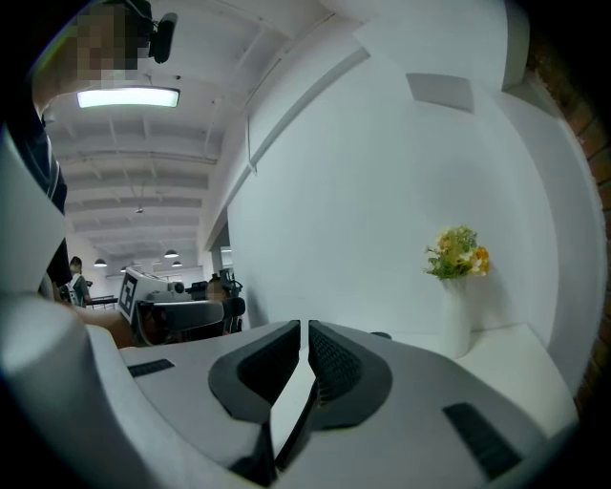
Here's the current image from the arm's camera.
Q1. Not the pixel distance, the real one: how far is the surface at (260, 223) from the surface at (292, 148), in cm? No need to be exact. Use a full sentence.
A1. The direct distance between the surface at (260, 223) and the surface at (292, 148) works out to 64 cm.

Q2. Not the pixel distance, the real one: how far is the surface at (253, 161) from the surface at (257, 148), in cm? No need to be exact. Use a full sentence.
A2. The direct distance between the surface at (253, 161) and the surface at (257, 148) works out to 14 cm.

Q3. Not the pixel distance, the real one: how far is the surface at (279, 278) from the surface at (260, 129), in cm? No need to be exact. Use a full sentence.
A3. The direct distance between the surface at (279, 278) and the surface at (260, 129) works out to 130 cm.

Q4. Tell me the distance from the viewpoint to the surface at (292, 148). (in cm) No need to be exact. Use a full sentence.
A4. The estimated depth of the surface at (292, 148) from the camera is 84 cm.

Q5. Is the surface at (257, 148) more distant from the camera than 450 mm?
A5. Yep

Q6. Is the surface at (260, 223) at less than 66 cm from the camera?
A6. Nope

